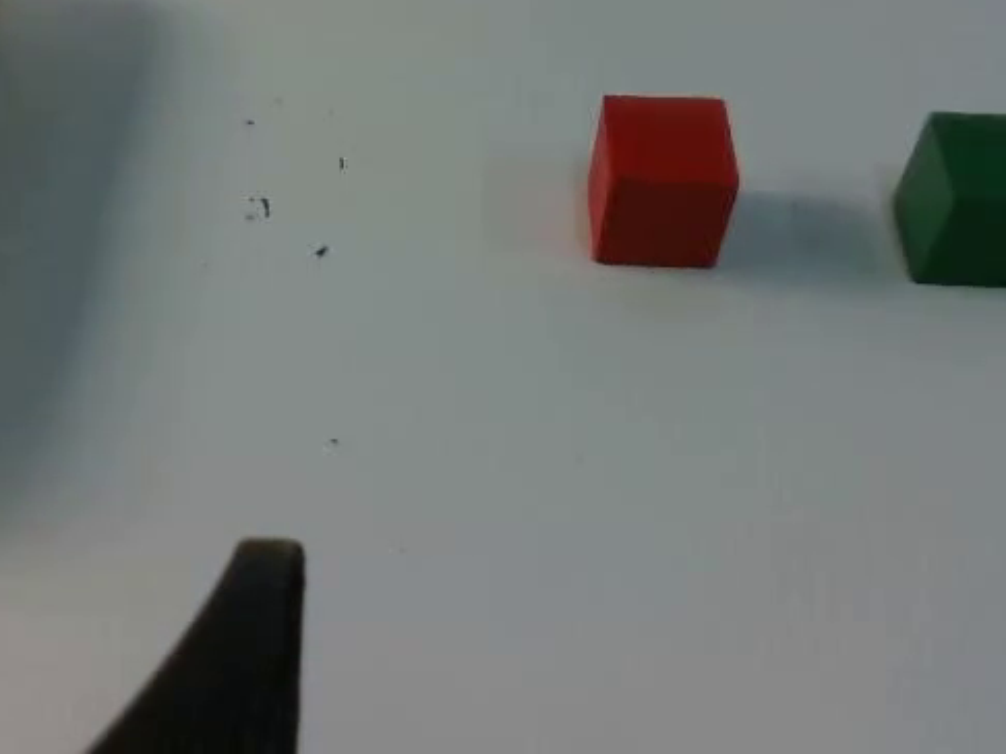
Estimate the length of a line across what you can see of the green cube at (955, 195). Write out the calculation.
Real size ~ 6.8 cm
Edges: (955, 112), (955, 284)
Size in pixels = 284 - 112 = 172 px
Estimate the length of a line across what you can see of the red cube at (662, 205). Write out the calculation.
Real size ~ 6.8 cm
Edges: (660, 265), (666, 97)
Size in pixels = sqrt((666 - 660)**2 + (265 - 97)**2) = 168 px
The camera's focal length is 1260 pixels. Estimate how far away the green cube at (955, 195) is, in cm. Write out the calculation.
Distance = focal length * real size / size in pixels = 1260 * 6.8 / 172 = 49.8 cm
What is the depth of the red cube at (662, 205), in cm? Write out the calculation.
Distance = focal length * real size / size in pixels = 1260 * 6.8 / 168 = 51.0 cm
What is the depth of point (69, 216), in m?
0.552
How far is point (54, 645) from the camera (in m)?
0.419
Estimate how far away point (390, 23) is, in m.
0.641
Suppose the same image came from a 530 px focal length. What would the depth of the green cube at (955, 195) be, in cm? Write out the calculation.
Distance = focal length * real size / size in pixels = 530 * 6.8 / 172 = 21.0 cm
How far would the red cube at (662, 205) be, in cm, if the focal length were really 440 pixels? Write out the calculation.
Distance = focal length * real size / size in pixels = 440 * 6.8 / 168 = 17.8 cm
